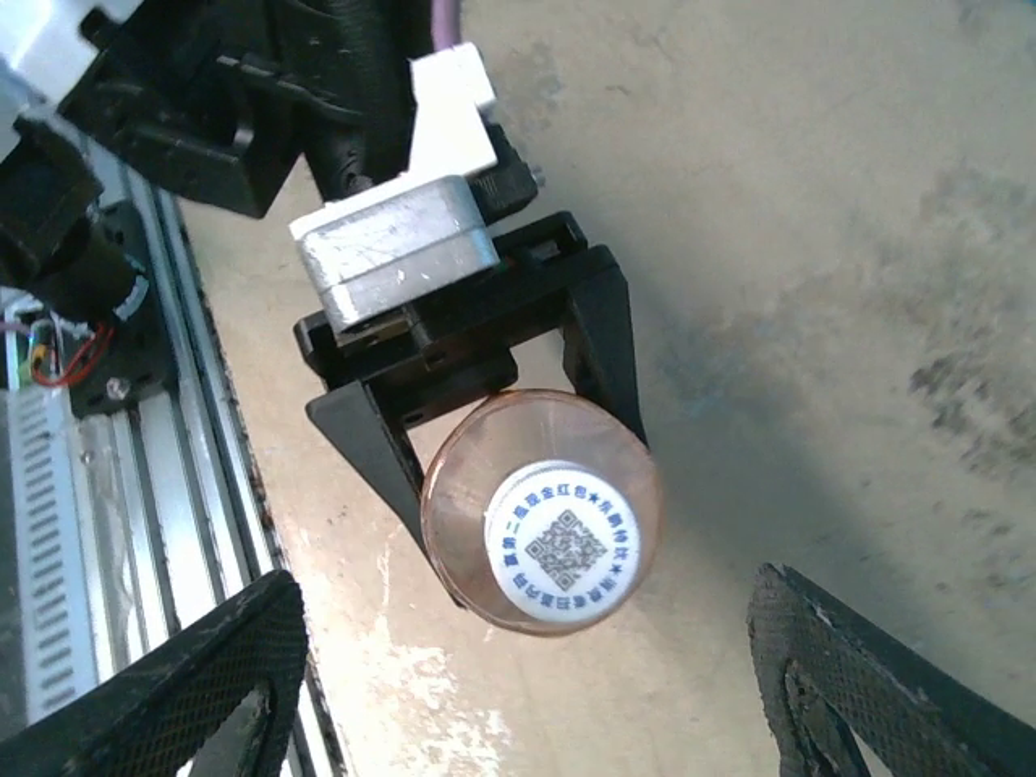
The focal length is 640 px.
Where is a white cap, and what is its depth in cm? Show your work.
Pixel: (562, 533)
Endpoints: (562, 462), (562, 622)
Size in the image = 622 − 462 = 160 px
Physical size ≈ 3.0 cm
Distance = focal length × physical size ÷ size in the image = 640 × 3.0 ÷ 160 = 12.0 cm
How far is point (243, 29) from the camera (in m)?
0.205
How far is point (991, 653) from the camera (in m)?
0.306
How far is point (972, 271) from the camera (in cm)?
40.8
